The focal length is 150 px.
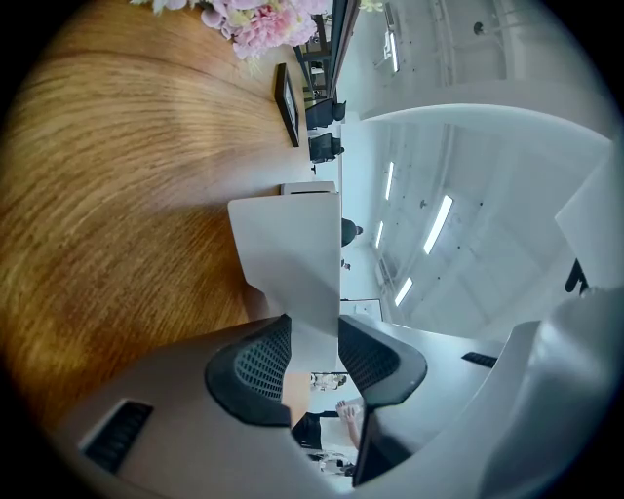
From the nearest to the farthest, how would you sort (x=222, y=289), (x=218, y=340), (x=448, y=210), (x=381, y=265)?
(x=218, y=340) < (x=222, y=289) < (x=448, y=210) < (x=381, y=265)

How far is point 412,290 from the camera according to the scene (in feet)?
13.589

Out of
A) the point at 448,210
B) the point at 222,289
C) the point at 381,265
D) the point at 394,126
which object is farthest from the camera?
the point at 381,265

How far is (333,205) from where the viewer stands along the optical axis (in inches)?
3.32

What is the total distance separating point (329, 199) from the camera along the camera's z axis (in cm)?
8.4

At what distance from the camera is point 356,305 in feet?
8.009

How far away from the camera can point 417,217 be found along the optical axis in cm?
379.7

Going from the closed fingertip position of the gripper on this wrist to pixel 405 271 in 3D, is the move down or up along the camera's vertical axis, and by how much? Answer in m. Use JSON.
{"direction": "down", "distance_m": 0.849}

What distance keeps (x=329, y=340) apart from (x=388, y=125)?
6081mm

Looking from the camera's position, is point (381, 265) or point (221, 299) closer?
point (221, 299)

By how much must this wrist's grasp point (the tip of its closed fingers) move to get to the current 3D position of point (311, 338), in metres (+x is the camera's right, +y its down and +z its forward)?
(-0.010, 0.024, 0.000)

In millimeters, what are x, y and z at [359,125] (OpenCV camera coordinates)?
(1517, -3978, 3950)

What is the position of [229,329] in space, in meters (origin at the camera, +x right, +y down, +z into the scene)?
(-0.050, 0.051, 0.074)

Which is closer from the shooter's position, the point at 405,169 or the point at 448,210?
the point at 448,210

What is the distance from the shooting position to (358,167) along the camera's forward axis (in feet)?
15.942

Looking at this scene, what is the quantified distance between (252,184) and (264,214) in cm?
6.2

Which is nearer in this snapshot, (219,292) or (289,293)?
(219,292)

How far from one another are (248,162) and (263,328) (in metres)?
0.137

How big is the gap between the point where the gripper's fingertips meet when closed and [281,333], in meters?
0.036

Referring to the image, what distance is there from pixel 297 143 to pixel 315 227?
1.037 feet

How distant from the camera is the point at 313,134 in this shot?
13.990 feet

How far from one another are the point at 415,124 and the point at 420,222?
2.836 metres

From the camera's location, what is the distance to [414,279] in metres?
4.068

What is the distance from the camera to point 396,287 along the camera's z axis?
4883mm

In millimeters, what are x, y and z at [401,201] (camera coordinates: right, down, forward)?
(3074, -1546, 4598)

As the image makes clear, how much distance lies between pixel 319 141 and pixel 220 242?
2921 millimetres

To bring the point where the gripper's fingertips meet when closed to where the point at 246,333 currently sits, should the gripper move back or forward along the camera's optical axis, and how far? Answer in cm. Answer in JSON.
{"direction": "back", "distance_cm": 3.8}
